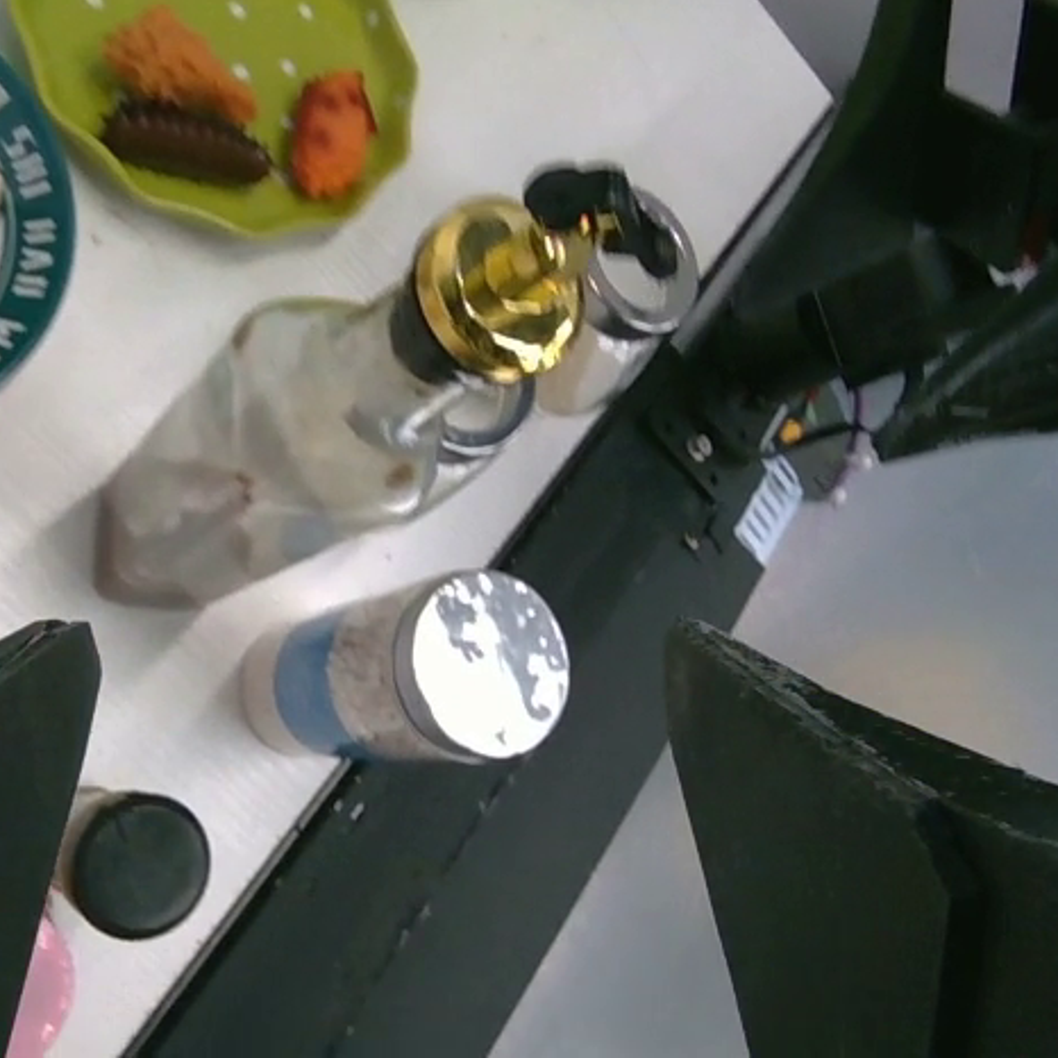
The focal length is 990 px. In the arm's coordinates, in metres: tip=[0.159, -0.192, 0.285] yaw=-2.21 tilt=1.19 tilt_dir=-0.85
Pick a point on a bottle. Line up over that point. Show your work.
Bottle: at (287, 457)
Going straight down, the gripper lands at: (60, 728)
Error right in the picture ≈ 0.020 m
Error up in the picture ≈ 0.060 m
Picture right, in the arm's axes = (cos(yaw), sin(yaw)) = (cos(-2.21), sin(-2.21)) = (-0.597, -0.803)
Picture up, in the arm's axes = (-sin(yaw), cos(yaw)) = (0.803, -0.597)
Move = error right × picture right + error up × picture up = 0.020 × (-0.597, -0.803) + 0.060 × (0.803, -0.597) = (0.036, -0.052) m
Target = tip + move = (0.159, -0.192) + (0.036, -0.052) = (0.195, -0.244) m
Distance to move = √(0.036² + (-0.052)²) = 0.063 m
Lined up before moving (within 0.02 m)? 0.063 ≥ 0.02, so no
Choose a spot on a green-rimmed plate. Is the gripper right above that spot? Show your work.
Green-rimmed plate: at (294, 23)
Going straight down, the gripper lands at: (60, 728)
Error right in the picture ≈ 0.080 m
Error up in the picture ≈ 0.343 m
Picture right, in the arm's axes = (cos(yaw), sin(yaw)) = (cos(-2.21), sin(-2.21)) = (-0.597, -0.803)
Picture up, in the arm's axes = (-sin(yaw), cos(yaw)) = (0.803, -0.597)
Move = error right × picture right + error up × picture up = 0.080 × (-0.597, -0.803) + 0.343 × (0.803, -0.597) = (0.228, -0.269) m
Target = tip + move = (0.159, -0.192) + (0.228, -0.269) = (0.387, -0.461) m
Distance to move = √(0.228² + (-0.269)²) = 0.353 m
Lined up (within 0.02 m)? 0.353 ≥ 0.02, so no
